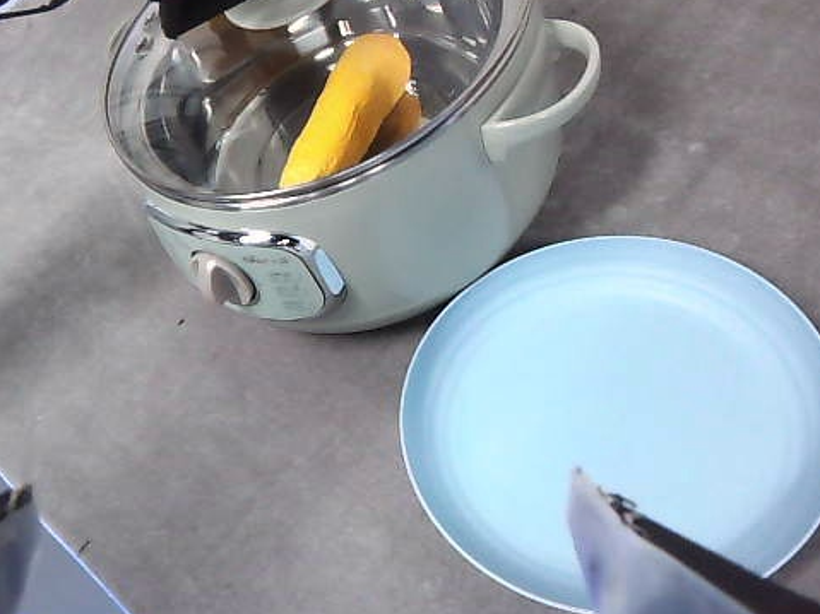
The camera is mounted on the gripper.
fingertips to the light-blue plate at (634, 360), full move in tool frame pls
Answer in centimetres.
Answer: Right 16.7 cm, down 7.3 cm and forward 25.6 cm
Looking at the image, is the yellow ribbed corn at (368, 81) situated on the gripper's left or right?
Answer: Right
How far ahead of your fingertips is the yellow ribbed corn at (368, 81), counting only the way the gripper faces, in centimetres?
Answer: 36.3 cm
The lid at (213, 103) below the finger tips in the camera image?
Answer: No
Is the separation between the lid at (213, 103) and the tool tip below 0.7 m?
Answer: Yes
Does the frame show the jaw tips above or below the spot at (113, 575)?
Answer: Above
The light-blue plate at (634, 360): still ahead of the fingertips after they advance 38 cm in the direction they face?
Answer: No
